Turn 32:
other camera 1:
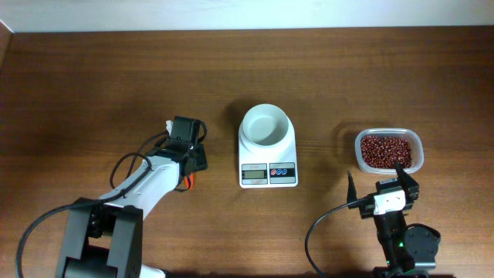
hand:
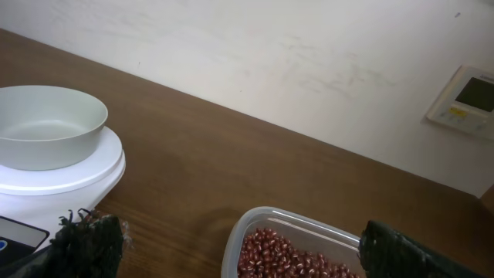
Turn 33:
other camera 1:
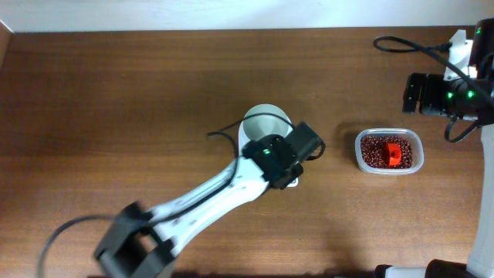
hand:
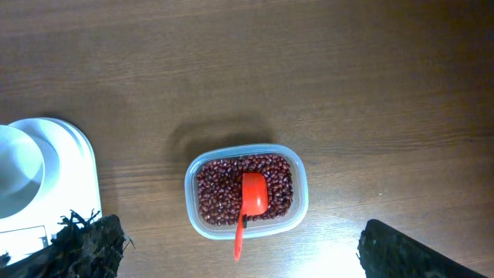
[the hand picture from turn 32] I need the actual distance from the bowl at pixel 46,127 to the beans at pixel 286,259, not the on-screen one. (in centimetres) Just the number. 32.0
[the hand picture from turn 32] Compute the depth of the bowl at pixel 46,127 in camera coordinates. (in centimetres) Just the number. 30.7
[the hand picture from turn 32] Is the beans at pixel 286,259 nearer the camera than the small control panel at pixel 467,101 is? yes
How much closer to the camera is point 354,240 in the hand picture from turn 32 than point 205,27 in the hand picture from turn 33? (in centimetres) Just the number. 17.0
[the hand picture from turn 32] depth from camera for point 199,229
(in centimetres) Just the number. 29.9
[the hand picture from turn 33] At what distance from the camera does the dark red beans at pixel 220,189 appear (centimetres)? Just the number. 35.4
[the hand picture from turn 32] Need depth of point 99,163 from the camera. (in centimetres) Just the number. 28.9
